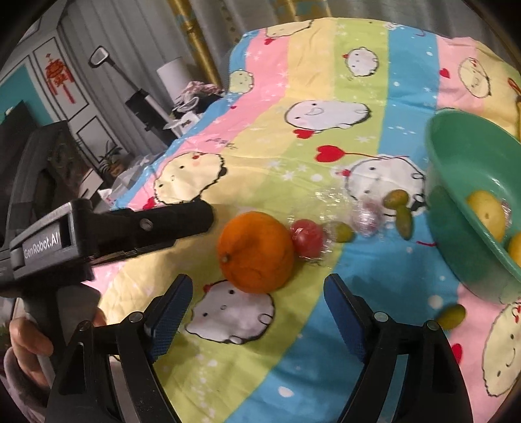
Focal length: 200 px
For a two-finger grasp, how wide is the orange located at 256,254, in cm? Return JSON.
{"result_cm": 5.6}
